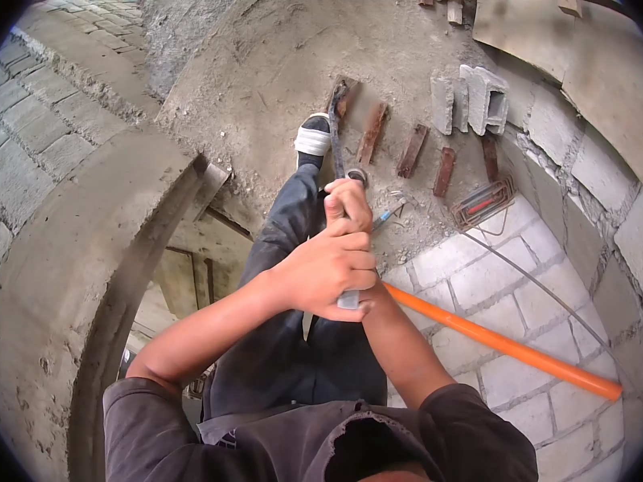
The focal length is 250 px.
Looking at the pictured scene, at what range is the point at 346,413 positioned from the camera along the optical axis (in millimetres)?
172

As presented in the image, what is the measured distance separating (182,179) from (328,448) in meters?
0.855

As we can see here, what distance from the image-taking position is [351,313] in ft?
0.902

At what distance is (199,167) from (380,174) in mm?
718

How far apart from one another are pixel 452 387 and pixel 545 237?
916 mm

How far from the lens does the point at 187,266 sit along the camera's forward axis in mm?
1260

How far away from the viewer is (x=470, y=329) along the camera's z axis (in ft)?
2.744

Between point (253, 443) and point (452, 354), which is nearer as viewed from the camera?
point (253, 443)

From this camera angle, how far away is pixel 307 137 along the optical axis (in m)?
0.761

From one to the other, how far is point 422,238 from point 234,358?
1056mm

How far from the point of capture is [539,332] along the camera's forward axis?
601mm

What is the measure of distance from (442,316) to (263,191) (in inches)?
36.50

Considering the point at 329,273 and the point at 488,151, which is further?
the point at 488,151

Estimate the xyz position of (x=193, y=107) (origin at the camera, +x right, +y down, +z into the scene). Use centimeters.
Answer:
(-46.1, -48.0, 70.6)

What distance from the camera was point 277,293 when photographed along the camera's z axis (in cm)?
28.3

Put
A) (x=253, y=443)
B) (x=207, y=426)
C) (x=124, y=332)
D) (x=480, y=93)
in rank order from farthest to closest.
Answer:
(x=480, y=93)
(x=124, y=332)
(x=207, y=426)
(x=253, y=443)

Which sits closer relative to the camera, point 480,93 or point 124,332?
point 124,332

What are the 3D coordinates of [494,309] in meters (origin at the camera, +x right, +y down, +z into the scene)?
(0.704, 0.281, 0.800)

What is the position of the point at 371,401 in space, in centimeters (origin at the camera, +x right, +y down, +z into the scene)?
(10.4, 33.7, 43.1)

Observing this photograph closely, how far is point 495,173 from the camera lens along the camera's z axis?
84.4 centimetres

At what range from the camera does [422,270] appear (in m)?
1.182

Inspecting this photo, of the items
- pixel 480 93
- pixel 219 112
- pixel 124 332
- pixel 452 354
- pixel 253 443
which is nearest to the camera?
pixel 253 443

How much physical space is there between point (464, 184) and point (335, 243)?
0.955 meters
